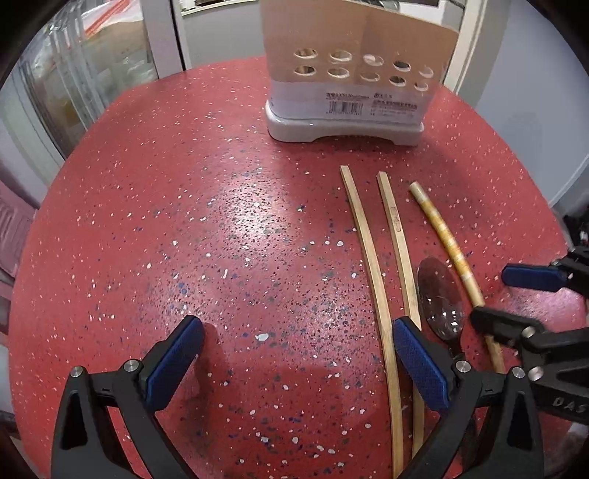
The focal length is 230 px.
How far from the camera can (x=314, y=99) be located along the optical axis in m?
0.144

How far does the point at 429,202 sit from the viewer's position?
0.144 metres

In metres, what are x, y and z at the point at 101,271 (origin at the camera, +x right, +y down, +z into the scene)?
(-0.148, 0.015, 0.124)

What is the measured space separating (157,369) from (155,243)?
0.098m

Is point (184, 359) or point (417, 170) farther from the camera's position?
point (417, 170)

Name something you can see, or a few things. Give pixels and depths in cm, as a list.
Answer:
- round chopstick [447, 243]: 13.1 cm
- spoon [440, 300]: 10.7 cm
- flat chopsticks [372, 258]: 12.9 cm

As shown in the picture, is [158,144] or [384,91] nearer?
[384,91]

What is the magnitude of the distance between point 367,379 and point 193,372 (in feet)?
0.299

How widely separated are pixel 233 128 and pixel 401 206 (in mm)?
169

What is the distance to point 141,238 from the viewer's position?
0.137 meters

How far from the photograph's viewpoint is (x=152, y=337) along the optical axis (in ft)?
0.350

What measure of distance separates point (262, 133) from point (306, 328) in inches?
6.72

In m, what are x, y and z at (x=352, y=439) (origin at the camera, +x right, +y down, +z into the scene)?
(0.028, 0.095, 0.084)

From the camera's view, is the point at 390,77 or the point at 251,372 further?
the point at 390,77

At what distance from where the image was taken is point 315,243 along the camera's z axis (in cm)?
13.5

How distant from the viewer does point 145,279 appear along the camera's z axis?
0.123m

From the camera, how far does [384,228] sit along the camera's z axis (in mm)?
141

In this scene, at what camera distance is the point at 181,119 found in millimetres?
213
